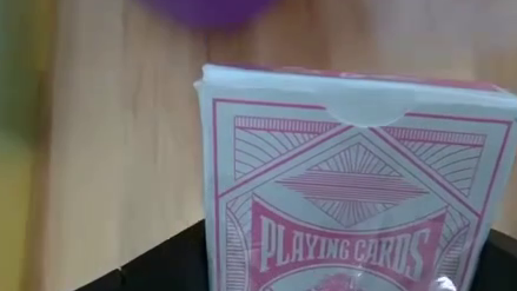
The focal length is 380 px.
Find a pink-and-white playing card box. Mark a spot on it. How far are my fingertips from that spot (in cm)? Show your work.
Where the fingertips would meet: at (339, 238), depth ≈ 11.0 cm
Pink-and-white playing card box: at (355, 233), depth ≈ 9.0 cm
Ahead = object depth - fingertip depth = 9.0 - 11.0 = -2.0 cm
Right of the fingertips ≈ 0.2 cm
Down from the fingertips ≈ -0.4 cm
Distance = sqrt(ahead^2 + right^2 + down^2) = sqrt((-2.0)^2 + 0.2^2 + (-0.4)^2) = 2.0 cm
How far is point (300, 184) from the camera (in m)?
0.086
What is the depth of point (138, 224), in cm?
21.6
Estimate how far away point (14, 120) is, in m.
0.219
